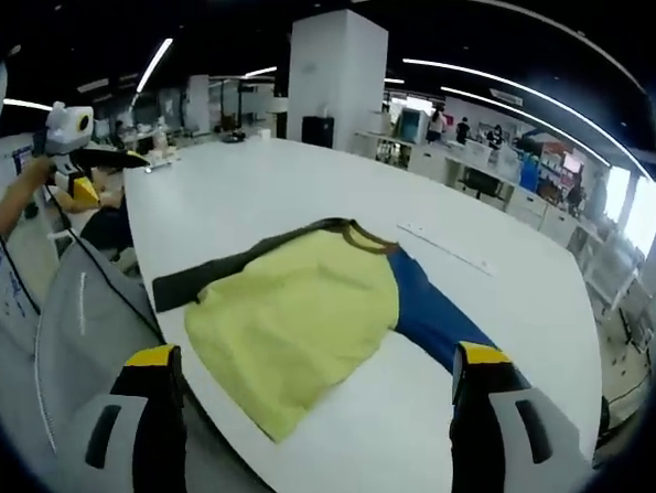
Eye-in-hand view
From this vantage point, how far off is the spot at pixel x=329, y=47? 2.24 m
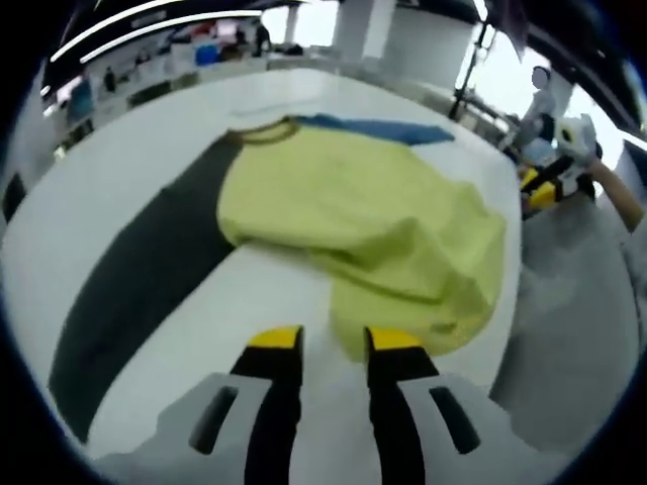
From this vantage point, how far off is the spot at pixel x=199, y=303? 0.14 m
